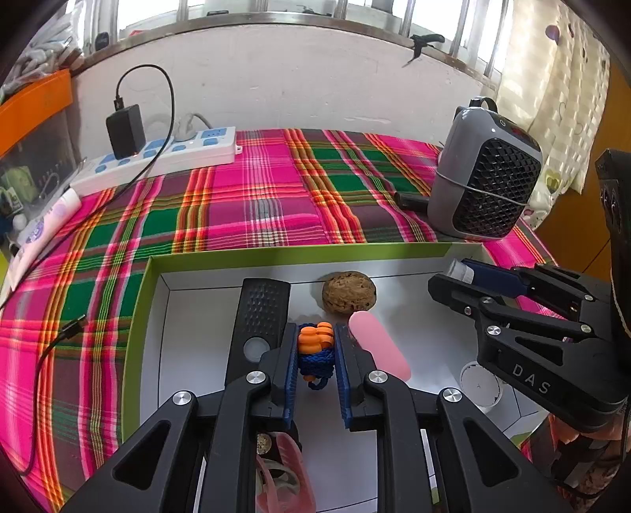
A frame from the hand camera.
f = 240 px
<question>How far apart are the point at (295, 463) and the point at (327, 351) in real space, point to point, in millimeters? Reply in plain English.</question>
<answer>approx 55 millimetres</answer>
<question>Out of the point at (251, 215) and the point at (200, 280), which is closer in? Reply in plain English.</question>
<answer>Pretty sure it's the point at (200, 280).</answer>
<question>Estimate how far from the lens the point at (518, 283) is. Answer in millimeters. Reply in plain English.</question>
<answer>117 millimetres from the camera.</answer>
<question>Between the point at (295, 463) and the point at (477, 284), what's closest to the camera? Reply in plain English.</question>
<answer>The point at (295, 463).</answer>
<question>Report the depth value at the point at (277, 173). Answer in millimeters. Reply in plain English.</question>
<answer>Approximately 254 millimetres.</answer>
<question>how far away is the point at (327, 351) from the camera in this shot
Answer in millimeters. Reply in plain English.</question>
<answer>108 millimetres.</answer>
